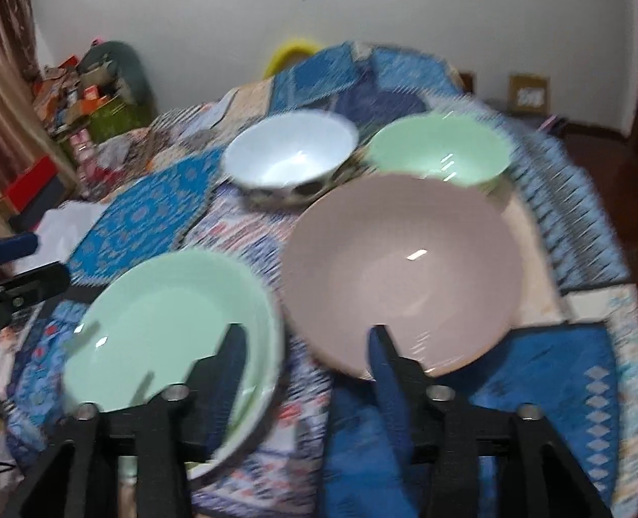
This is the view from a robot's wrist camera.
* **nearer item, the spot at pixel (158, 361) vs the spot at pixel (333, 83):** the spot at pixel (158, 361)
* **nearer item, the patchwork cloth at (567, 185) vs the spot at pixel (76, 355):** the spot at pixel (76, 355)
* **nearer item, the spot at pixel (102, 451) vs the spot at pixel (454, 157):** the spot at pixel (102, 451)
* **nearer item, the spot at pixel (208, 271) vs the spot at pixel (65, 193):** the spot at pixel (208, 271)
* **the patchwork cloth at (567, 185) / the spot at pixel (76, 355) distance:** 49 cm
